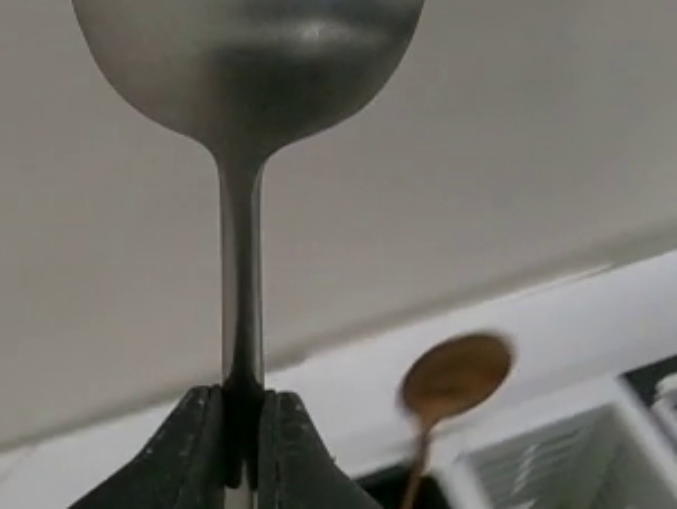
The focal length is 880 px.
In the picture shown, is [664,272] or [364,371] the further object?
[664,272]

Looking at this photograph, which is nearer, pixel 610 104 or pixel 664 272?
pixel 610 104

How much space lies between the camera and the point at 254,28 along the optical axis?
0.383 feet

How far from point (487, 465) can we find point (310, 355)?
0.203 m

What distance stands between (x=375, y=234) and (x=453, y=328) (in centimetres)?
11.0

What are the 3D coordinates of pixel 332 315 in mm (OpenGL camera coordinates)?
(-4, -39, -554)

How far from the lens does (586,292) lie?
1.987 ft

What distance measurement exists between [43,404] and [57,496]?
0.181ft

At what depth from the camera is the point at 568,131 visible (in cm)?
51.6

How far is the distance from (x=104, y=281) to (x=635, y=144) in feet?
1.072

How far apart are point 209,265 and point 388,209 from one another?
10.7 centimetres

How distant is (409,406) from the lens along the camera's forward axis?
1.140 feet

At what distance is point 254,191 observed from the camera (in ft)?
0.425

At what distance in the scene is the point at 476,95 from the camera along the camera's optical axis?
46.6cm

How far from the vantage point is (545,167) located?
53.0 cm

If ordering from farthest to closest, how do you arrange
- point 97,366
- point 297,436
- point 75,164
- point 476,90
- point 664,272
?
1. point 664,272
2. point 97,366
3. point 476,90
4. point 75,164
5. point 297,436

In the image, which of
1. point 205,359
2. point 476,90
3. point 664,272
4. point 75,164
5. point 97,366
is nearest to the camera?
point 75,164

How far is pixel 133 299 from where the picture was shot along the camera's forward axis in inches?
18.65

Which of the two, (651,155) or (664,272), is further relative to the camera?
(664,272)

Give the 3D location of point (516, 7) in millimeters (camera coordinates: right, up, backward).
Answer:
(84, 117, -434)

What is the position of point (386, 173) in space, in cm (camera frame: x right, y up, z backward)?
(2.5, 4.3, -48.1)

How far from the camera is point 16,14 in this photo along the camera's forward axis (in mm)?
338

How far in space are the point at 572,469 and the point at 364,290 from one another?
0.573ft
